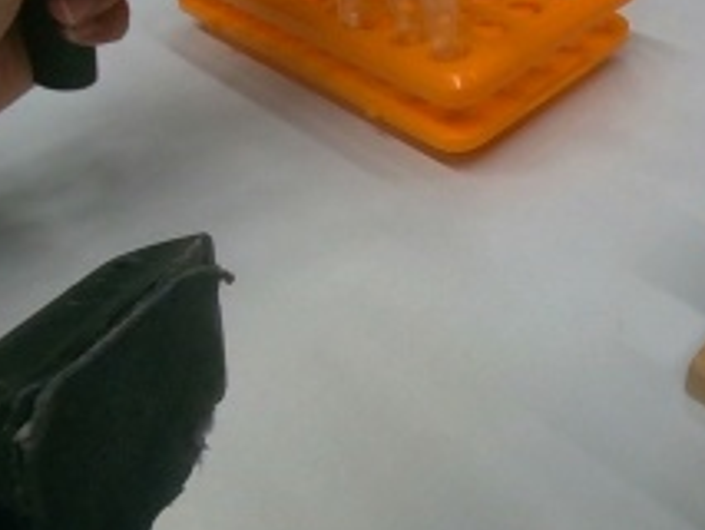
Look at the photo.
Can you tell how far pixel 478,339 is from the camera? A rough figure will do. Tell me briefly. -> From the viewpoint of this photo, pixel 478,339 is 24 cm away.
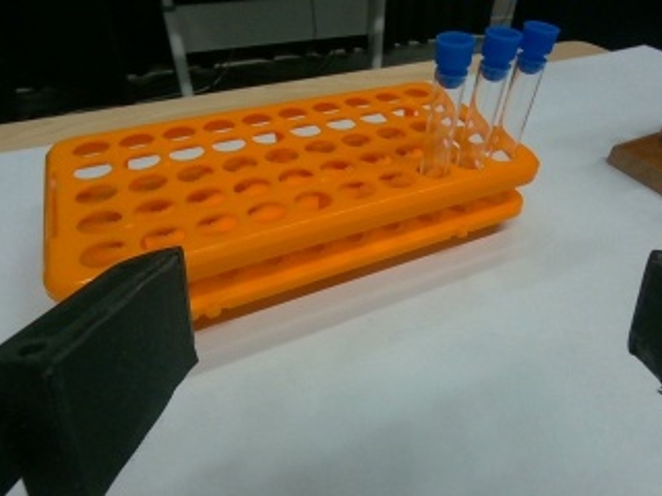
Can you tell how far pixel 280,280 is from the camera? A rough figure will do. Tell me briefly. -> From the viewpoint of this photo, pixel 280,280 is 21 cm away.
